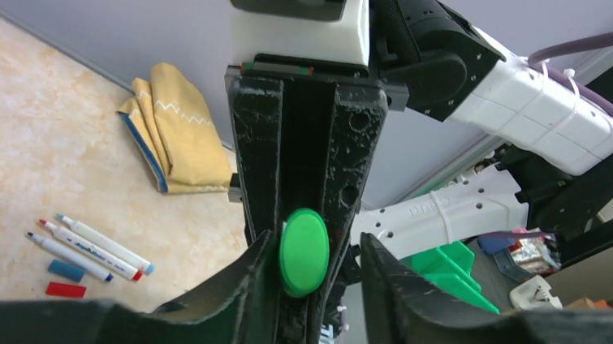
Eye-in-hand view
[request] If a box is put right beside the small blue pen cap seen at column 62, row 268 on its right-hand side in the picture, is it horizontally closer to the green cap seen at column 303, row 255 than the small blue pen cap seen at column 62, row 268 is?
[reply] yes
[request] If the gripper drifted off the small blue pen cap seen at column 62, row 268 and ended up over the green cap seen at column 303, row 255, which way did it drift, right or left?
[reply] right
